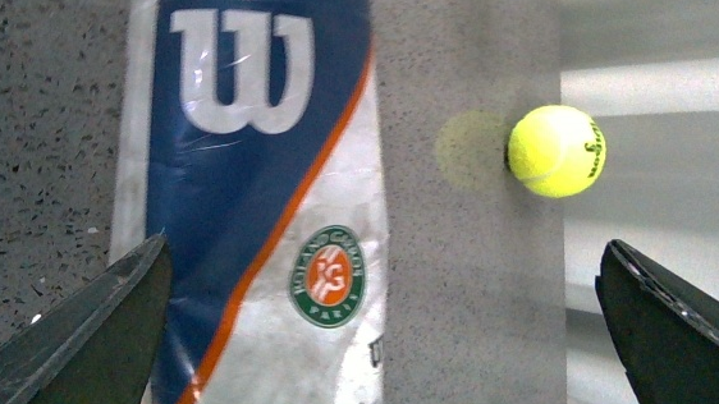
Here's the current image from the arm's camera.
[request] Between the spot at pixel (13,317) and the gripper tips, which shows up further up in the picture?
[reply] the gripper tips
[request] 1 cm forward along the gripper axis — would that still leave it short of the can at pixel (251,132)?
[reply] yes
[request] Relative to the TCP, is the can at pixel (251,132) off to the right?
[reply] no
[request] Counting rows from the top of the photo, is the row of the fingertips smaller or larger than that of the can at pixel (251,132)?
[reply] larger
